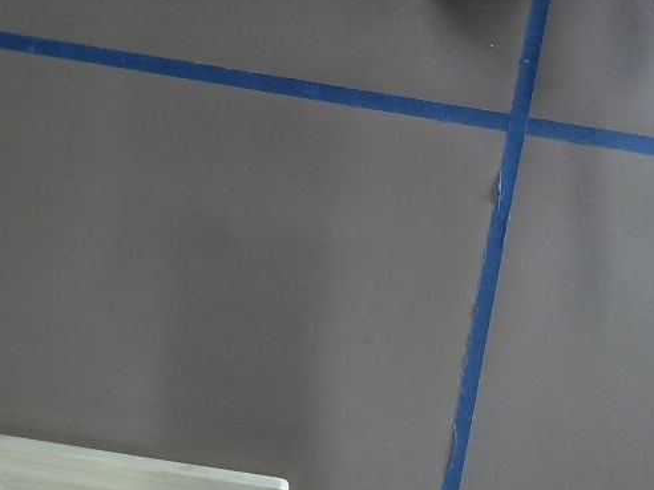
In camera coordinates, point (612, 369) has a depth of 35.1 cm.
The distance from the camera to point (178, 215) is 36.7 cm.
Judging by eye, point (549, 19) is 34.9 cm from the camera.
In camera coordinates, point (507, 177) has a depth of 35.3 cm.
From the viewpoint of this photo, point (513, 75) is 35.1 cm away.
